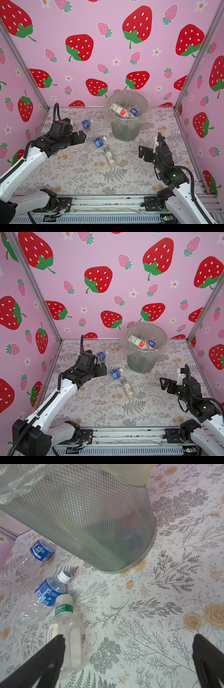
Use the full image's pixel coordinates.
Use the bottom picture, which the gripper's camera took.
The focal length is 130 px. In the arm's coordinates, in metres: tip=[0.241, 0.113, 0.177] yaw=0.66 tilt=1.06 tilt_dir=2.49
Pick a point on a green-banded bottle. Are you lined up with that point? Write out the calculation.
Green-banded bottle: pixel (65, 627)
Going straight down, the gripper lands at: (169, 646)
Gap right in the picture ≈ -0.206 m
Gap up in the picture ≈ 0.037 m
Picture right, in the arm's axes = (cos(yaw), sin(yaw)) = (cos(0.66), sin(0.66)) = (0.790, 0.613)
Picture up, in the arm's axes = (-sin(yaw), cos(yaw)) = (-0.613, 0.790)
Move = gap right × picture right + gap up × picture up = -0.206 × (0.790, 0.613) + 0.037 × (-0.613, 0.790) = (-0.185, -0.097) m
Goal = tip + move = (0.241, 0.113) + (-0.185, -0.097) = (0.056, 0.016) m
Length of the move = √((-0.185)² + (-0.097)²) = 0.209 m
Lined up (within 0.02 m)? 0.209 ≥ 0.02, so no
